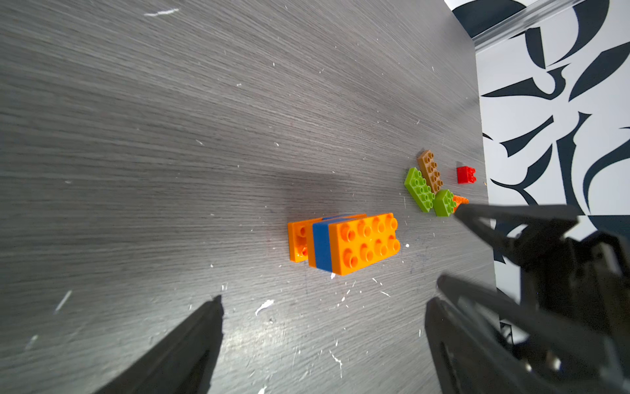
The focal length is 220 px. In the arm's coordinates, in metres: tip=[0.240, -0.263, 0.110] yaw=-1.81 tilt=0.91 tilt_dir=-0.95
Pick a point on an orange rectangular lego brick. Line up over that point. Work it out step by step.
Orange rectangular lego brick: at (311, 244)
Spot straight below the gripper: (238, 279)
Gap right in the image ≈ 0.038 m
Gap up in the image ≈ 0.026 m
Image right, in the arm's axes = (cos(yaw), sin(yaw)) = (cos(-1.81), sin(-1.81)) = (-0.237, -0.972)
Image up, in the arm's axes = (-sin(yaw), cos(yaw)) = (0.972, -0.237)
Move = gap right * image right + gap up * image up = 0.038 * (-0.237, -0.972) + 0.026 * (0.972, -0.237) = (0.016, -0.043) m
Goal = tip + move = (0.240, -0.263) + (0.016, -0.043) = (0.256, -0.306) m
Length of the move = sqrt(0.016^2 + (-0.043)^2) = 0.046 m
Lined up before the move (within 0.02 m)? 0.046 >= 0.02, so no
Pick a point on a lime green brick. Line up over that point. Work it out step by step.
Lime green brick: at (421, 192)
Spot straight below the gripper: (238, 279)
Gap right in the image ≈ 0.255 m
Gap up in the image ≈ 0.087 m
Image right, in the arm's axes = (cos(yaw), sin(yaw)) = (cos(-1.81), sin(-1.81)) = (-0.237, -0.972)
Image up, in the arm's axes = (-sin(yaw), cos(yaw)) = (0.972, -0.237)
Move = gap right * image right + gap up * image up = 0.255 * (-0.237, -0.972) + 0.087 * (0.972, -0.237) = (0.024, -0.268) m
Goal = tip + move = (0.240, -0.263) + (0.024, -0.268) = (0.264, -0.531) m
Length of the move = sqrt(0.024^2 + (-0.268)^2) = 0.269 m
Lined up before the move (within 0.02 m)? 0.269 >= 0.02, so no
